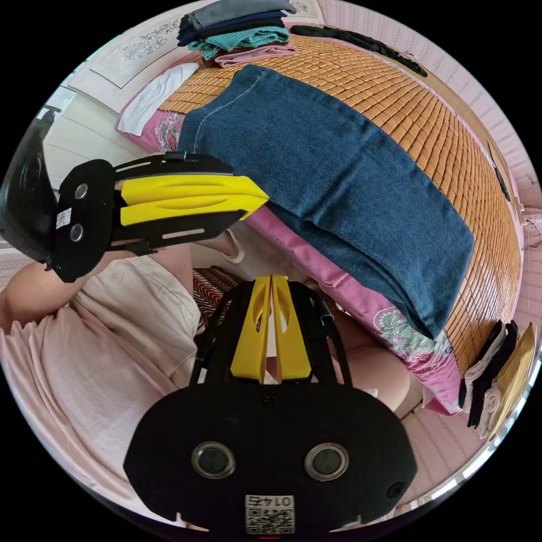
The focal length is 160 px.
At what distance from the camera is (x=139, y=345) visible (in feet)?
0.442

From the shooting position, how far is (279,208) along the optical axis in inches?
7.31

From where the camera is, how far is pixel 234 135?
0.162 metres
